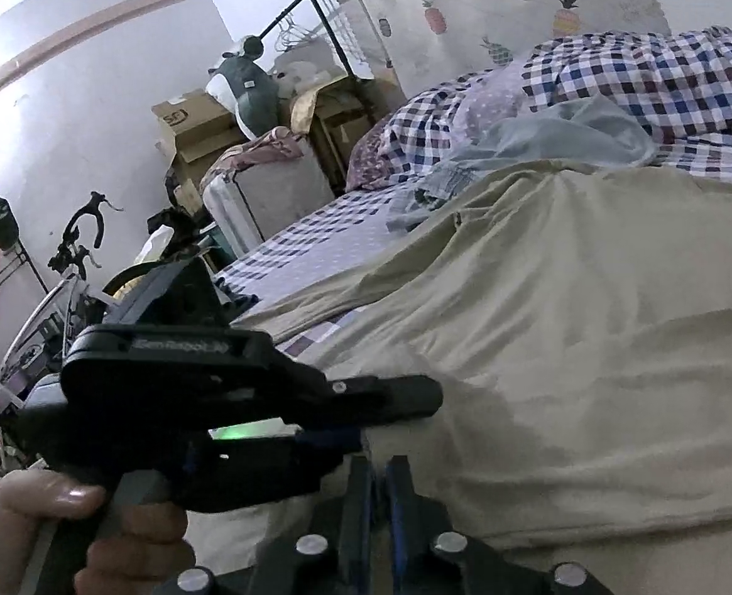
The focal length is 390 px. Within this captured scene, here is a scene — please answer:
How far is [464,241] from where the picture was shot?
1.252 feet

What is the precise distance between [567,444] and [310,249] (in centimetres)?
61.5

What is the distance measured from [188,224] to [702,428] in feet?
6.72

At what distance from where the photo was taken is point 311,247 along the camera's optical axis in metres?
0.75

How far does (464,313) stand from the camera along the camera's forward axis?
0.942ft

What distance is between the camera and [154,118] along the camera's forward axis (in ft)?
5.57

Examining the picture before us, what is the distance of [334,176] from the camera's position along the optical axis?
1.57m

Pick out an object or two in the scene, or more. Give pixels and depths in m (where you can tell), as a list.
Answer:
- cardboard box (194, 119): 1.558 m
- bicycle (38, 322)
- checked cover (665, 81)
- garment (602, 333): 0.204 m

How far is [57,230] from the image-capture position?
1.55 meters

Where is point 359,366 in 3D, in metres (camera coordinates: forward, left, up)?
(0.267, 0.004, -0.048)

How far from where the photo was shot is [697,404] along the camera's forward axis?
0.13 meters

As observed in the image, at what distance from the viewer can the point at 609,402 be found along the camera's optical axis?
0.16 metres

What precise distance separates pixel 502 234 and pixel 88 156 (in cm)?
212.9

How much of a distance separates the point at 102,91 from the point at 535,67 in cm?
204.8

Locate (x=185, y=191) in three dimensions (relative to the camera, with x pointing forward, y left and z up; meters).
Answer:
(1.686, 0.859, 0.539)

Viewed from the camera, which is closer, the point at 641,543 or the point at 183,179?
the point at 641,543

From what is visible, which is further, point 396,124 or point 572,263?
point 396,124

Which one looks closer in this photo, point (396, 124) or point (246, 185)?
point (396, 124)
